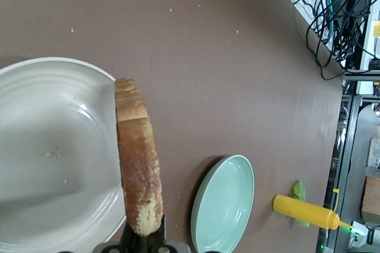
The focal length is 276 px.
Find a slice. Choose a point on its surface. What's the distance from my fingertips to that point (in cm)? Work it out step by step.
Where the fingertips would meet: at (145, 230), depth ≈ 16.4 cm
Slice: at (140, 165), depth ≈ 12.8 cm
Ahead = object depth − fingertip depth = 12.8 − 16.4 = -3.6 cm
Right of the fingertips ≈ 0.0 cm
Down from the fingertips ≈ -4.4 cm
Straight-line distance = √(ahead² + right² + down²) = √((-3.6)² + 0.0² + (-4.4)²) = 5.7 cm
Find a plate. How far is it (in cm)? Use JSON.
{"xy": [18, 165], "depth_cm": 23.4}
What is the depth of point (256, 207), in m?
0.669
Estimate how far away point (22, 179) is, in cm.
23.7
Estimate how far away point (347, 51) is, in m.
1.092
